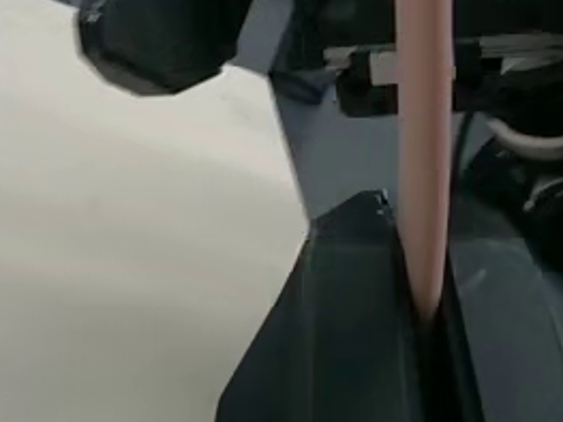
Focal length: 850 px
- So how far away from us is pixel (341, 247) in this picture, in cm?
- 7.6 centimeters
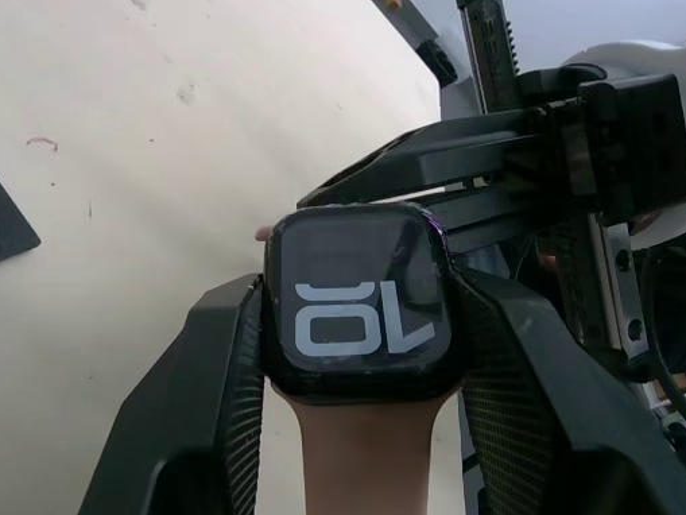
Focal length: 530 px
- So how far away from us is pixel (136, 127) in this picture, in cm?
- 19.7 centimeters
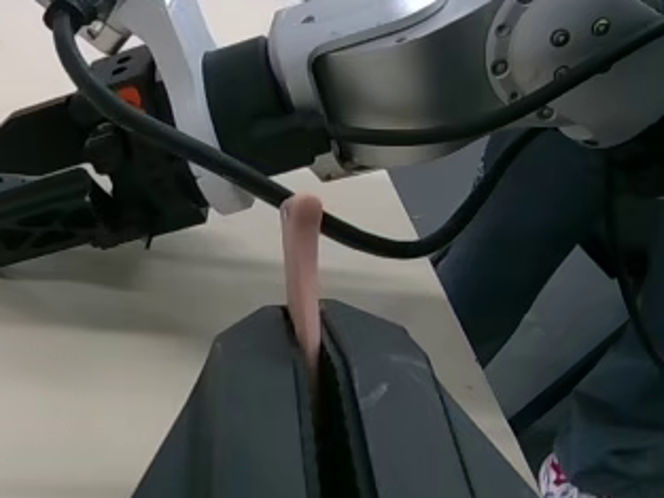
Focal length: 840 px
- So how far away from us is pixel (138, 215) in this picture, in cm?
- 28.5 centimeters
